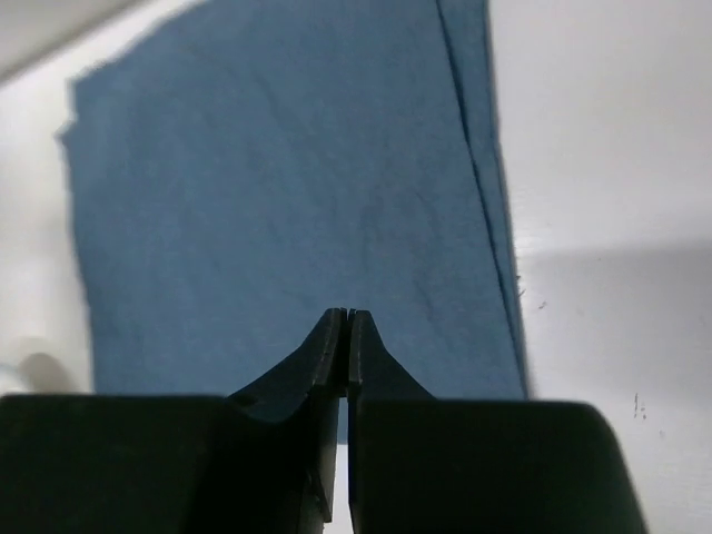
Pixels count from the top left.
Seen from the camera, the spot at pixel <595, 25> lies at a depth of 0.240 m.
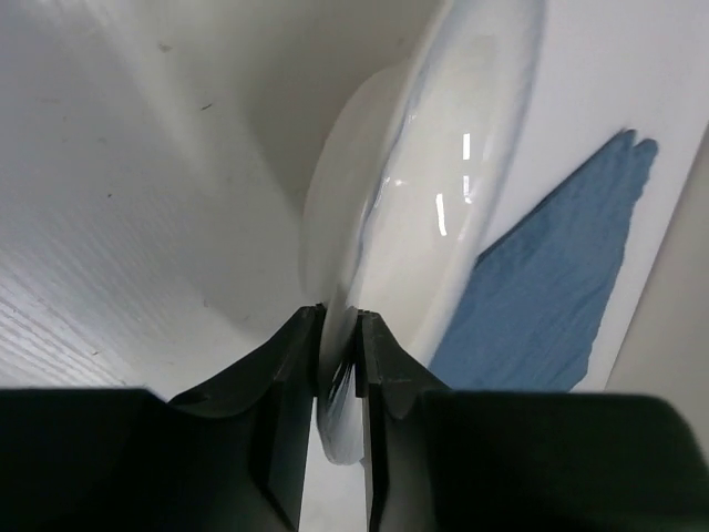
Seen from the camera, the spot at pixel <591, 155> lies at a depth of 0.354 m.
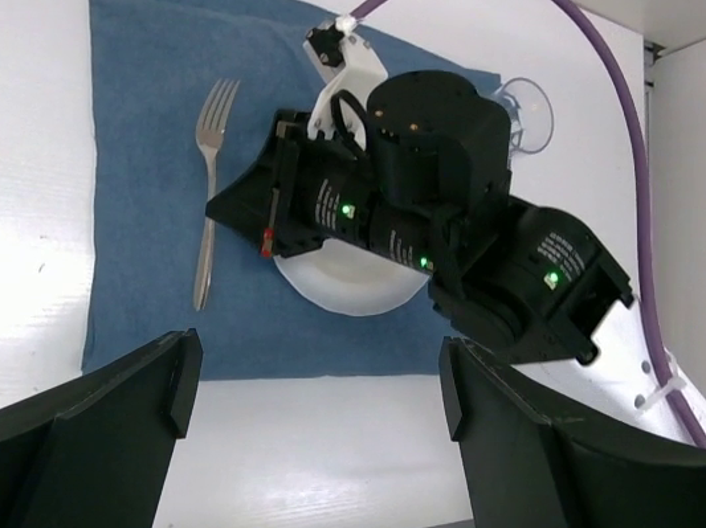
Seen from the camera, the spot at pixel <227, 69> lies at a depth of 0.497 m.
